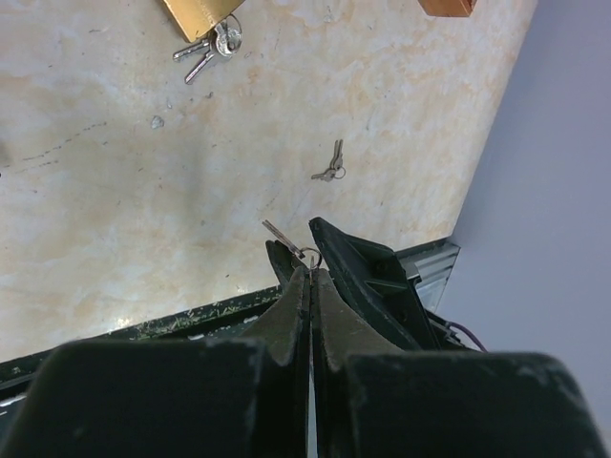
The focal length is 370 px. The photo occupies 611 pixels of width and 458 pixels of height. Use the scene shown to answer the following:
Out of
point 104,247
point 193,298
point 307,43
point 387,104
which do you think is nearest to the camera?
point 104,247

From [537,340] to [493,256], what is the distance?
17.0 centimetres

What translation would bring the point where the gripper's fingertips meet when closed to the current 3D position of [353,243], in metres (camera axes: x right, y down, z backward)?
(0.021, -0.012, -0.044)

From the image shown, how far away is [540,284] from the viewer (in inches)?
26.22

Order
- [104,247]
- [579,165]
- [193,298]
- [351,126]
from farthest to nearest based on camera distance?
[579,165] > [351,126] > [193,298] > [104,247]

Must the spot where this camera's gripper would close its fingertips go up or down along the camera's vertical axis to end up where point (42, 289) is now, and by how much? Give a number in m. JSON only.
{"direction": "down", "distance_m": 0.020}

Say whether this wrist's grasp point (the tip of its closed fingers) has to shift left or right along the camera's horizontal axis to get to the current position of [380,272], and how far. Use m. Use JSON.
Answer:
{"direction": "right", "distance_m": 0.039}

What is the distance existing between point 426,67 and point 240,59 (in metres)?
0.26

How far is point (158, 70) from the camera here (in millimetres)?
237

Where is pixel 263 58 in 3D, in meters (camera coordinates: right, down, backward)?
(-0.037, -0.132, -0.286)

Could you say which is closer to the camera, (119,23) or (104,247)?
(119,23)

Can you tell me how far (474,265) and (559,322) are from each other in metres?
0.17

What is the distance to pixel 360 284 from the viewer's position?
6.63 inches

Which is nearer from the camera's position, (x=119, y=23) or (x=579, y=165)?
(x=119, y=23)

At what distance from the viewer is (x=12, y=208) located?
213 mm

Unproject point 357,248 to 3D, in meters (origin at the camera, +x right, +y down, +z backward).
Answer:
(0.025, 0.010, -0.196)

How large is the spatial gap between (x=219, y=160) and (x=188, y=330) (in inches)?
6.45

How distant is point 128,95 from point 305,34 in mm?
152

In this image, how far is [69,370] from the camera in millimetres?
33

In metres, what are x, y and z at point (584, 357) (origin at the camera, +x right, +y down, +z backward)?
(0.472, 0.220, -0.634)

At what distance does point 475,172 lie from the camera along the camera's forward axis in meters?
0.71

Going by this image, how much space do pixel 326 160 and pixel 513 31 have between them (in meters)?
0.41

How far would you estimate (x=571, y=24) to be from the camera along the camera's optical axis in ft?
1.93

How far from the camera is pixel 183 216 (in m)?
0.29

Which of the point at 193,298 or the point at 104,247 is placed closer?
the point at 104,247

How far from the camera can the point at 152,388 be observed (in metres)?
0.03

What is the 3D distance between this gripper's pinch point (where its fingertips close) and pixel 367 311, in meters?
0.04
